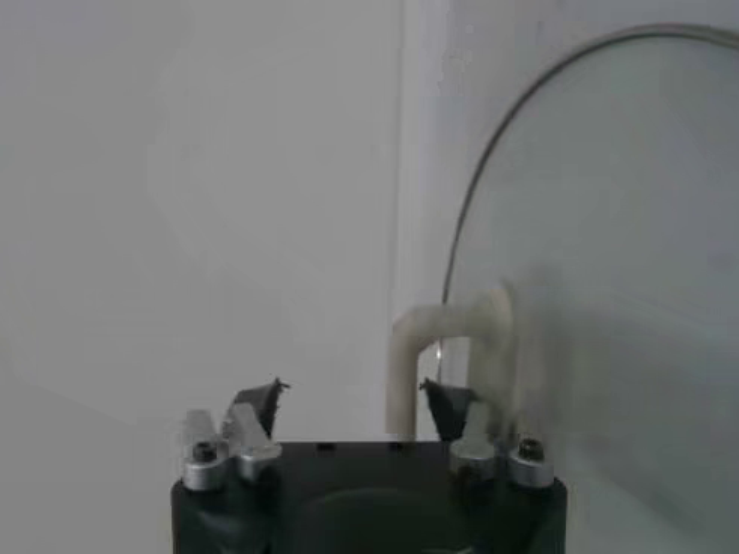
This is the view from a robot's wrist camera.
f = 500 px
(1) Could you estimate how far pixel x=291, y=244 is from the camera?
a: 31.6 cm b: 18.7 cm c: 53.2 cm
Solution: c
(2) Depth-wise, which is further back, pixel x=673, y=432 or pixel x=374, y=214?
a: pixel x=673, y=432 b: pixel x=374, y=214
Solution: b
(3) distance camera pixel x=82, y=405
a: 301.0 cm b: 166.8 cm c: 51.2 cm d: 92.4 cm
Solution: c
(4) pixel x=298, y=166 vs pixel x=536, y=378, which is further away
a: pixel x=536, y=378 b: pixel x=298, y=166
Solution: b
